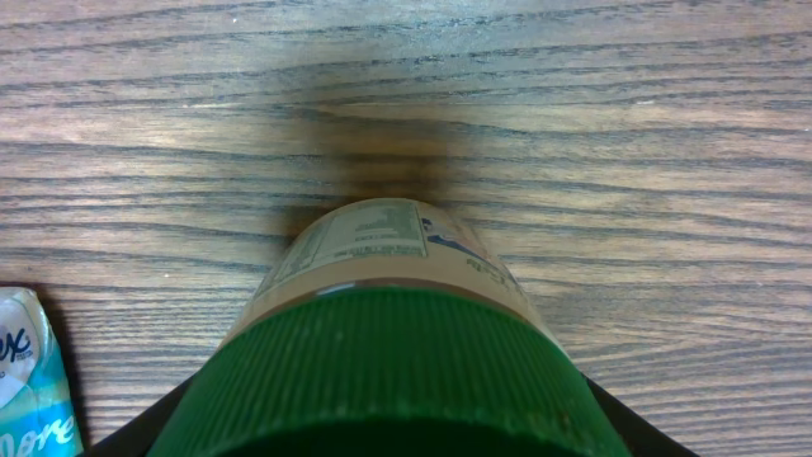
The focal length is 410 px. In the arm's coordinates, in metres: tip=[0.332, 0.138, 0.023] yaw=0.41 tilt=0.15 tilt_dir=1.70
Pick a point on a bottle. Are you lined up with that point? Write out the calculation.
Bottle: at (386, 362)
Spot straight below the gripper: (398, 312)
Error right in the image ≈ -0.003 m
Error up in the image ≈ 0.029 m (measured in the arm's xy plane; from this camera angle, the point appears below the landing spot)
Image right, in the arm's axes = (cos(yaw), sin(yaw)) = (cos(0.41), sin(0.41)) = (0.917, 0.399)
Image up, in the arm's axes = (-sin(yaw), cos(yaw)) = (-0.399, 0.917)
Move = error right × image right + error up × image up = -0.003 × (0.917, 0.399) + 0.029 × (-0.399, 0.917) = (-0.014, 0.025) m
New position = tip + move = (0.332, 0.138) + (-0.014, 0.025) = (0.318, 0.163) m
Length of the move = √((-0.014)² + 0.025²) = 0.029 m
Lined up (within 0.02 m)? 0.029 ≥ 0.02, so no
